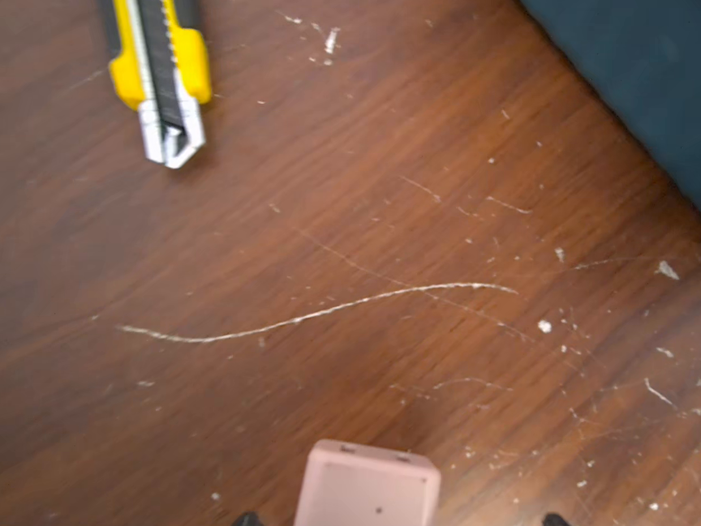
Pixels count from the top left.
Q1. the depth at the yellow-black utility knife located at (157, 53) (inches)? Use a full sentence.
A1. From the viewpoint of this photo, the yellow-black utility knife located at (157, 53) is 5.8 inches away.

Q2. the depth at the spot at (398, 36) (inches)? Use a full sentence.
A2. From the viewpoint of this photo, the spot at (398, 36) is 6.4 inches away.

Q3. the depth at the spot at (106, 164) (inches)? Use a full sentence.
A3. From the viewpoint of this photo, the spot at (106, 164) is 6.0 inches away.

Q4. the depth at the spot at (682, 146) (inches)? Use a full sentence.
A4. From the viewpoint of this photo, the spot at (682, 146) is 5.2 inches away.

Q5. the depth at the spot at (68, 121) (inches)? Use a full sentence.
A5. From the viewpoint of this photo, the spot at (68, 121) is 6.1 inches away.

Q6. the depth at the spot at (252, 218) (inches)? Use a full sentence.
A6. From the viewpoint of this photo, the spot at (252, 218) is 5.8 inches away.

